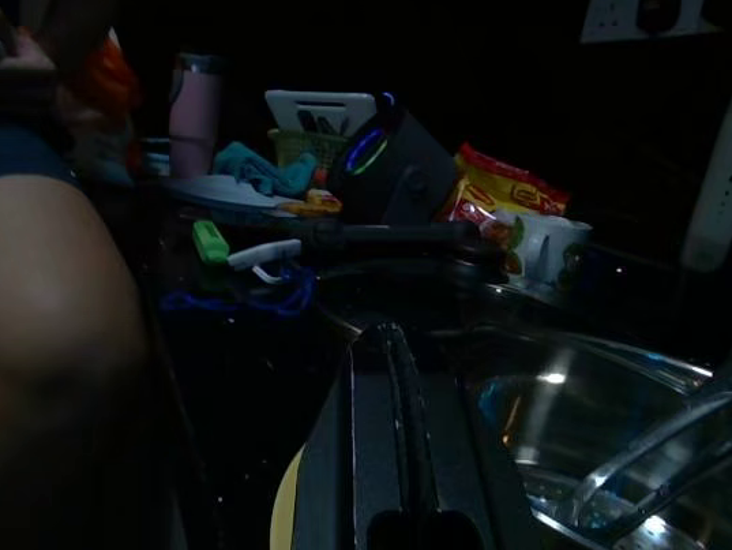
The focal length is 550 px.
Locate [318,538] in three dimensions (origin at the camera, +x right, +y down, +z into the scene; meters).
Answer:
(-0.006, 0.030, 0.064)

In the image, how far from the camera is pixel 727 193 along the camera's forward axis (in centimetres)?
36.6

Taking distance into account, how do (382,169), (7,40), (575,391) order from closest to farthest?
(575,391) < (7,40) < (382,169)

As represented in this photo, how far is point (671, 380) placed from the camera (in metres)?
0.203

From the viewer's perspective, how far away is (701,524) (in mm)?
177

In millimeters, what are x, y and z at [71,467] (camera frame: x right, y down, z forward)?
(-190, 124, 349)

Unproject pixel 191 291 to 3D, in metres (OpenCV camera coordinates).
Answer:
(-0.134, 0.012, 0.415)

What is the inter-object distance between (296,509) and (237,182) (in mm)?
774

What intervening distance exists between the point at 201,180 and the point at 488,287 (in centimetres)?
50.5

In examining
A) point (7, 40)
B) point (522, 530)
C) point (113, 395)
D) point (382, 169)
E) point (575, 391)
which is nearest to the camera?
point (522, 530)

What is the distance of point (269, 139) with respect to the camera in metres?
0.976

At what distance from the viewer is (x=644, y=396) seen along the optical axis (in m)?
0.204

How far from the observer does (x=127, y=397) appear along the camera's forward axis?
35.3 centimetres

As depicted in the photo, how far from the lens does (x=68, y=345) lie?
32.6 centimetres

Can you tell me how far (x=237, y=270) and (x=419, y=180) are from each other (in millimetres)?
239

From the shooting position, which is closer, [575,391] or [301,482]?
[301,482]

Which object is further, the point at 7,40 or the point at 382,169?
the point at 382,169

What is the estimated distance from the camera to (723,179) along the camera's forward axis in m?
0.369

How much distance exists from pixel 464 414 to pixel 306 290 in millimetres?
346

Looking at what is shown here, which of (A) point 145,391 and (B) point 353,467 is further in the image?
(A) point 145,391

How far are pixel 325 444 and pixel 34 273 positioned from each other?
1.116 ft

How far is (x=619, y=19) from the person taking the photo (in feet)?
2.130

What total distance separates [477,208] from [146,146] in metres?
0.660
